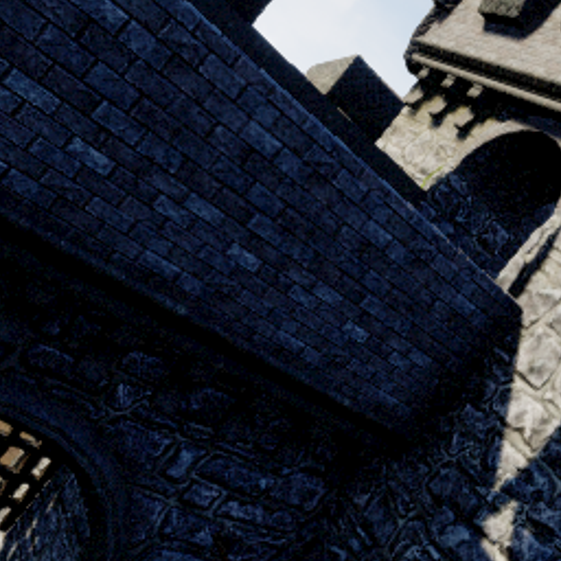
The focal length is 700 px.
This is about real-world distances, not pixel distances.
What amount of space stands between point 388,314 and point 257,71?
352cm

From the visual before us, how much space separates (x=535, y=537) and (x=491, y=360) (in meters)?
2.74

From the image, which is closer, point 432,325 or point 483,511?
point 483,511

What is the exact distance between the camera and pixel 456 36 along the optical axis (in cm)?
1421

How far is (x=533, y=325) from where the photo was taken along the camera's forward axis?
31.7 ft

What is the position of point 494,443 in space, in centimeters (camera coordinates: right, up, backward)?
(294, -224, -918)

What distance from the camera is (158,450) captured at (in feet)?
30.8

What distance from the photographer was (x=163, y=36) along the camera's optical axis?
689 centimetres

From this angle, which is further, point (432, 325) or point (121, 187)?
point (432, 325)

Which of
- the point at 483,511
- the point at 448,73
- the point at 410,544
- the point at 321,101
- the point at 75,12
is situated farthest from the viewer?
the point at 448,73

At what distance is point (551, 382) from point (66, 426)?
599 cm

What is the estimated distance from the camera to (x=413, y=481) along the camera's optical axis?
32.6 feet

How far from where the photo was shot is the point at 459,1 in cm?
1481

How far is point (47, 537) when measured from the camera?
38.2ft

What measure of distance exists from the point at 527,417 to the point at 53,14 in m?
7.04

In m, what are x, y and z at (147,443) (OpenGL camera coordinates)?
(-1.55, -2.05, -9.30)

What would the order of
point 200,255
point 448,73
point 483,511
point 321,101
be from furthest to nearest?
point 448,73 → point 321,101 → point 483,511 → point 200,255

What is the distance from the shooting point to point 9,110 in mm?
6796

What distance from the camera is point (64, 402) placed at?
8699 millimetres

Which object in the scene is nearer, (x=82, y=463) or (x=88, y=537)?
(x=82, y=463)

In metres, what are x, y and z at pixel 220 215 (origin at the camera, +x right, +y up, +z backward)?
(-0.56, 0.69, -7.80)

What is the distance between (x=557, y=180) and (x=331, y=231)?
21.5 ft

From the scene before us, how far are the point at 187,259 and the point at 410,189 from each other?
604 centimetres
